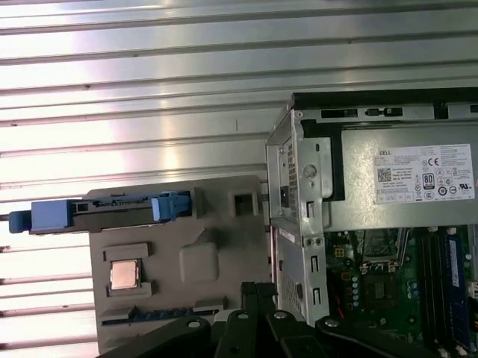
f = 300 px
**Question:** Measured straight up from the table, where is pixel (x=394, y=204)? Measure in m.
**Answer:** 0.159 meters.

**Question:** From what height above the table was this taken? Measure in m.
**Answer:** 0.379 meters.

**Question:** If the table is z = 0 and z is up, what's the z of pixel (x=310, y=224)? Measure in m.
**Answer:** 0.172 meters.

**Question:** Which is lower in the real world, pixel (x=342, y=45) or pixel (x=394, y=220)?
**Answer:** Pixel (x=342, y=45).

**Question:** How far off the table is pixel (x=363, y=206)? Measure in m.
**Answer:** 0.159 meters.

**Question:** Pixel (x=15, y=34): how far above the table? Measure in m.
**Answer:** 0.000 meters.

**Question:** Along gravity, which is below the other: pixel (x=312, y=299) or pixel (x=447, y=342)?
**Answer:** Pixel (x=447, y=342).

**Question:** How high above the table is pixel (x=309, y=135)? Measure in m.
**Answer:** 0.170 meters.

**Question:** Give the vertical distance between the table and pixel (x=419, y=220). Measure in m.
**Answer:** 0.158 meters.

